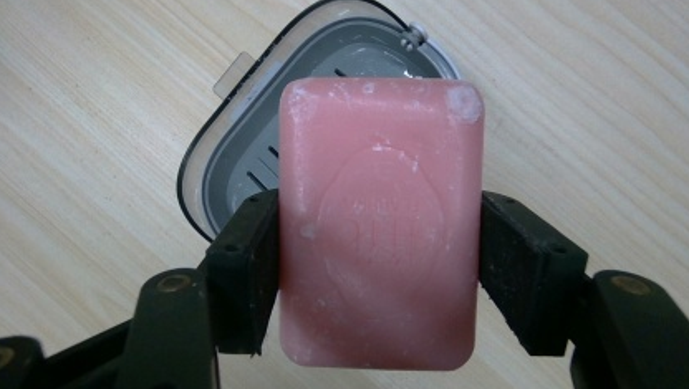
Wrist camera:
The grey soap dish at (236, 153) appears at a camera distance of 18 cm.
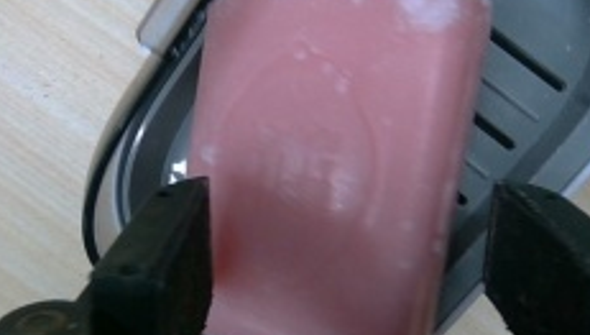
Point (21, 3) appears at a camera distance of 17 cm.
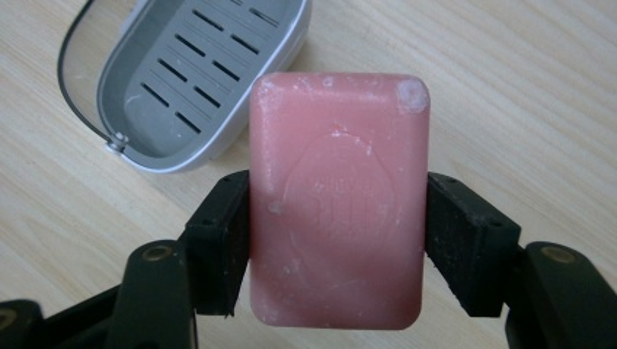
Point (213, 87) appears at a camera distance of 16 cm.
